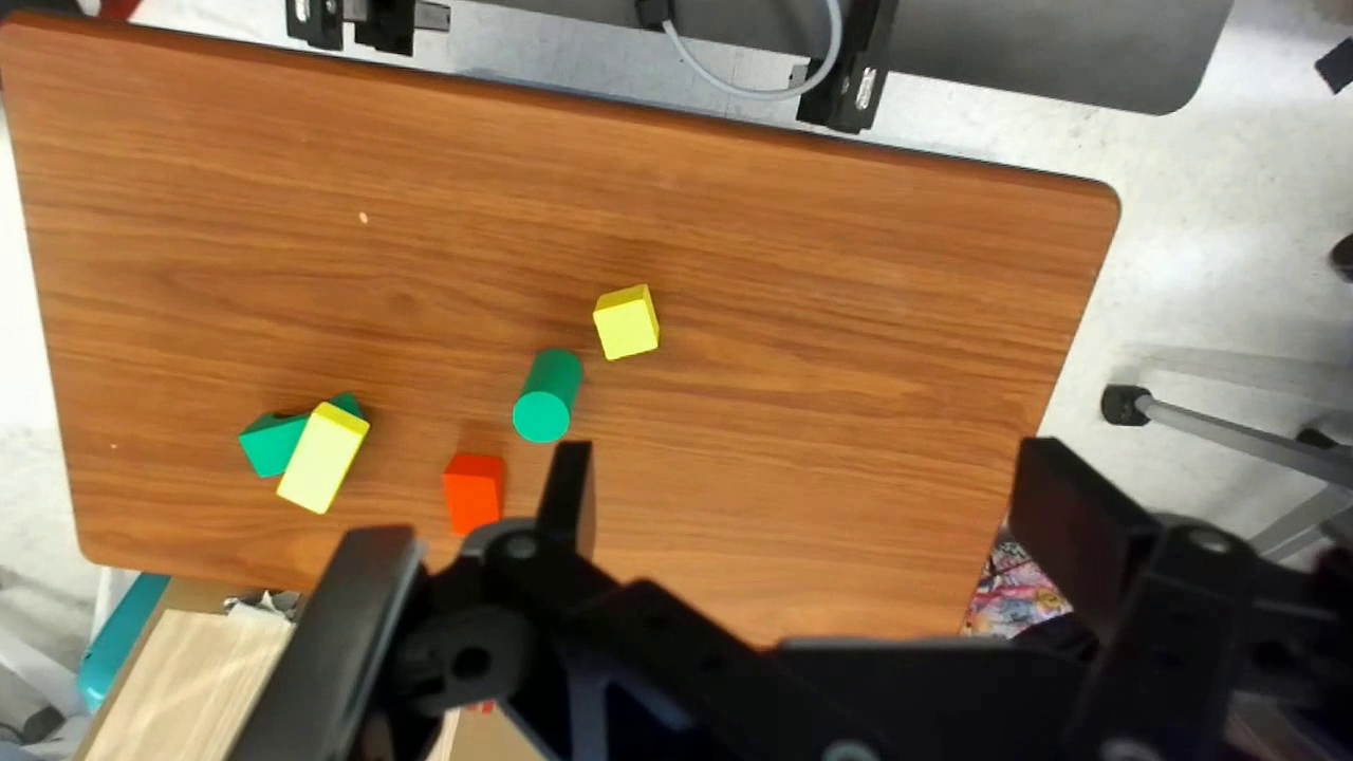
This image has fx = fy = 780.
- the green cylinder measured width: 27 mm
- the green cylinder range from camera: 394 mm
- est. distance the green cylinder located at (551,395) to the desk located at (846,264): 176 mm
